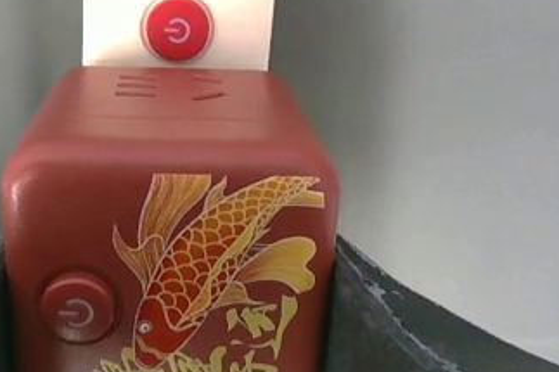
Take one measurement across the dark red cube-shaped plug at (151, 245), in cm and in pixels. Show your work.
Physical span ≈ 5.4 cm
Endpoints: (6, 245), (333, 245)
Span in the image = 333 − 6 = 327 px
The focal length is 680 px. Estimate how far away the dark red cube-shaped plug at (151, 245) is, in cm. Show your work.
Distance from the camera = focal length × physical span / span in the image = 680 × 5.4 / 327 = 11.2 cm
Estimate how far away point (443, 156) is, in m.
0.199
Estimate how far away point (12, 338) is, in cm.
12.1
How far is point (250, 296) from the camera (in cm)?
11.3
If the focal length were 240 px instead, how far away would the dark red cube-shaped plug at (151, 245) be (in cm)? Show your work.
Distance from the camera = focal length × physical span / span in the image = 240 × 5.4 / 327 = 4.0 cm
